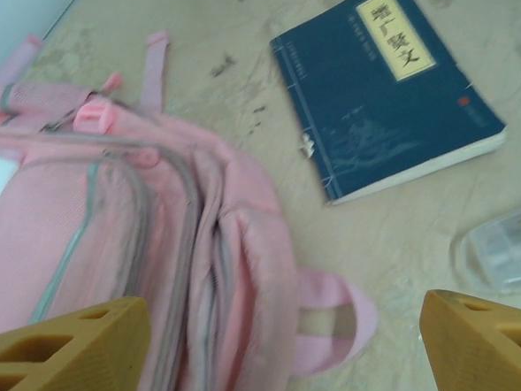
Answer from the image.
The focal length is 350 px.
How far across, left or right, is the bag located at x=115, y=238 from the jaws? 10.0 centimeters left to line up with the bag located at x=115, y=238.
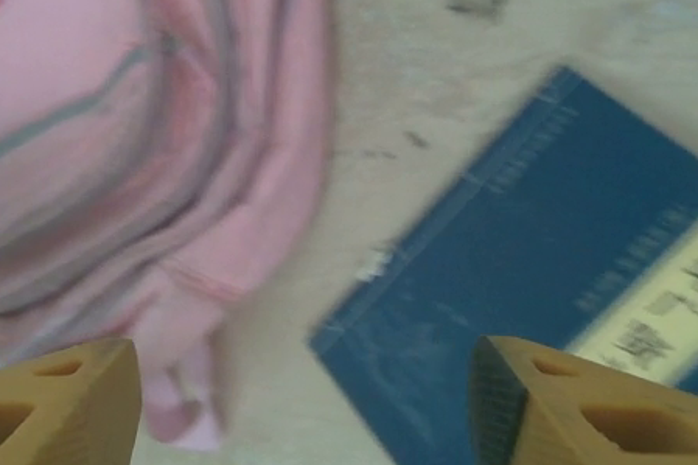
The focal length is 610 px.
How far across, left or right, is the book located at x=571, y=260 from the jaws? 11.1 centimeters right to line up with the book located at x=571, y=260.
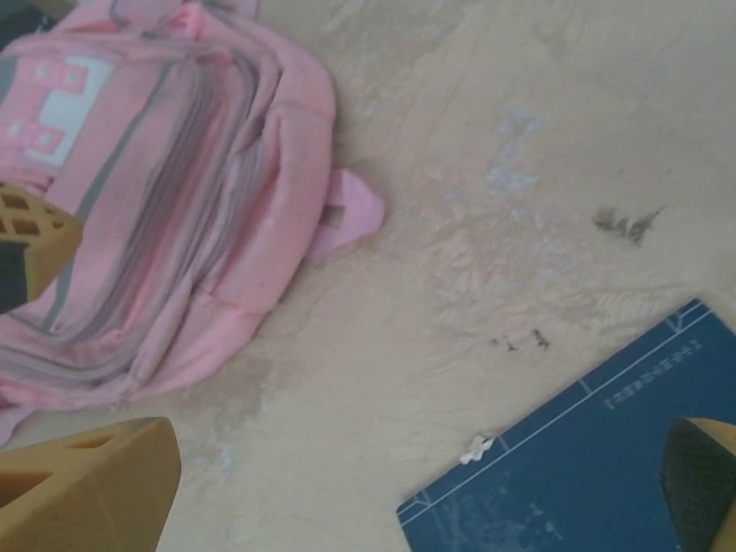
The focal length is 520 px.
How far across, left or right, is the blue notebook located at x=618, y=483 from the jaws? 8.6 centimeters right to line up with the blue notebook located at x=618, y=483.
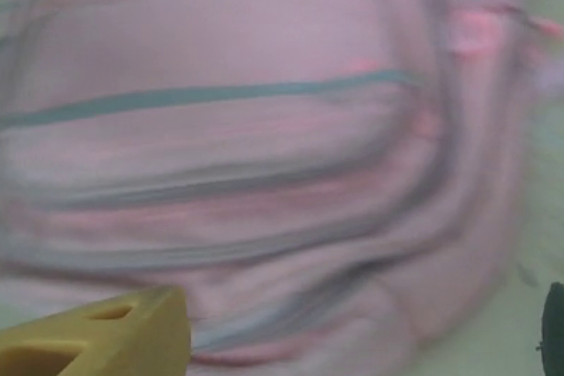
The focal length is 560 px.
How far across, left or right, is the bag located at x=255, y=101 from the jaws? 6.1 centimeters left to line up with the bag located at x=255, y=101.
